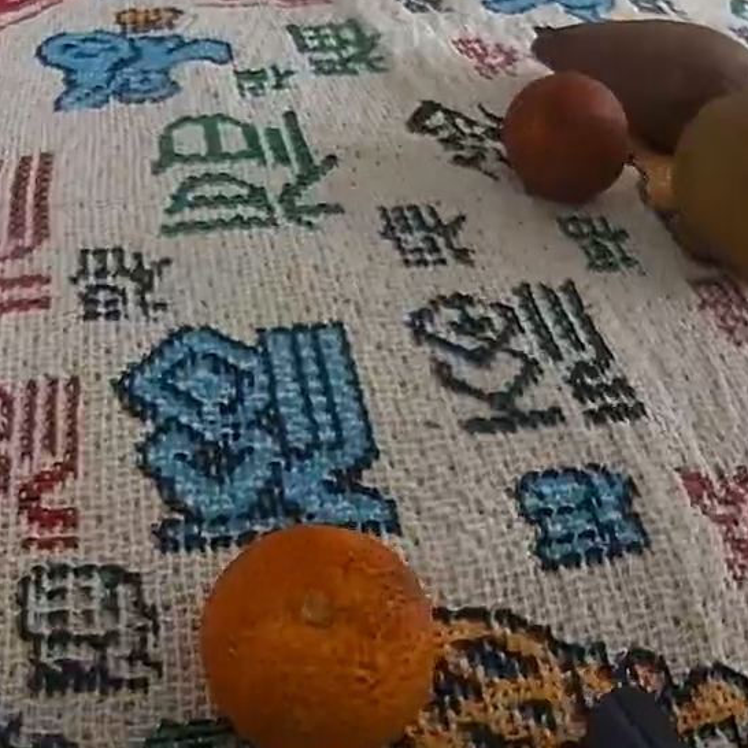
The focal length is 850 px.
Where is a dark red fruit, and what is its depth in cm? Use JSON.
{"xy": [567, 137], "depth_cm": 18.0}
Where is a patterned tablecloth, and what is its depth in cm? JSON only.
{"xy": [226, 267], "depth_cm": 17.6}
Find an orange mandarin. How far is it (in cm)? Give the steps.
Pixel: (319, 645)
Edge pixels: (200, 622), (436, 669)
Size in pixels = sqrt((436 - 200)**2 + (669 - 622)**2) = 241 px
Real size ~ 3.1 cm
Distance = focal length * real size / size in pixels = 850 * 3.1 / 241 = 10.9 cm
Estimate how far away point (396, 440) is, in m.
0.149
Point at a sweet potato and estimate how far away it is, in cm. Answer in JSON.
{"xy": [661, 81], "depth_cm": 19.8}
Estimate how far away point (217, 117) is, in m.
0.216
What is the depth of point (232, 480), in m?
0.143
